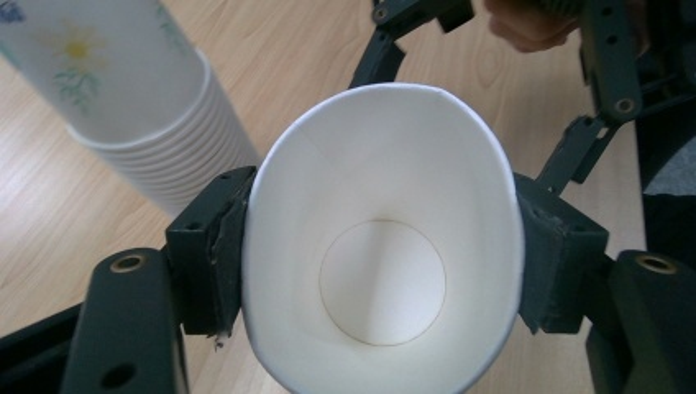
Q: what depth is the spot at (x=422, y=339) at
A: 0.106 meters
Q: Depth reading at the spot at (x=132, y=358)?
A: 0.050 meters
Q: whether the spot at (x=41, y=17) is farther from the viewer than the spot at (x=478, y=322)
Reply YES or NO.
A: YES
